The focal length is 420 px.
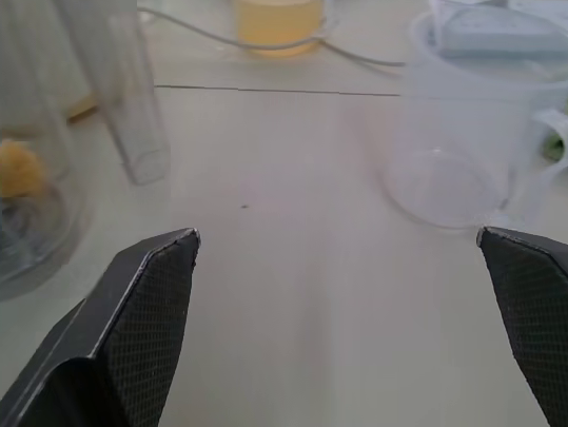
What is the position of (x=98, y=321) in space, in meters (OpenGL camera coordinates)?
(-0.027, -0.016, -0.062)

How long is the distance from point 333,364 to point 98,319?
0.158 m

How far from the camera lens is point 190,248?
0.314 feet

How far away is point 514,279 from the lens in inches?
3.27

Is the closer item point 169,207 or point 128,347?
point 128,347

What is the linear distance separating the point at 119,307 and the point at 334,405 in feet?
0.496

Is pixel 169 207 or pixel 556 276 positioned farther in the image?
pixel 169 207

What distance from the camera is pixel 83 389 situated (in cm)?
5.8

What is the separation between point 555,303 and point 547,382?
0.049ft

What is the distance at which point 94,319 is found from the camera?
62 mm

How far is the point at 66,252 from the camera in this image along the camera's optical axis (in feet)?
0.826

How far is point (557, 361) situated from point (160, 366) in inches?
2.70

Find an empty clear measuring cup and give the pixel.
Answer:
(490,119)

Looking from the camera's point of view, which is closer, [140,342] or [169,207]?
[140,342]

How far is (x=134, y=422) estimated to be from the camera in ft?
0.209

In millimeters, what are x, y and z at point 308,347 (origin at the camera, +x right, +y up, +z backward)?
(12, -66, -205)

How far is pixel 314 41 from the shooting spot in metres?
0.422

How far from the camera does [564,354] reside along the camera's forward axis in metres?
0.066
